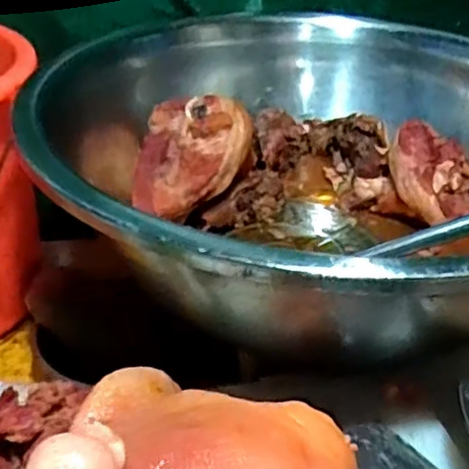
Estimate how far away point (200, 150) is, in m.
0.717
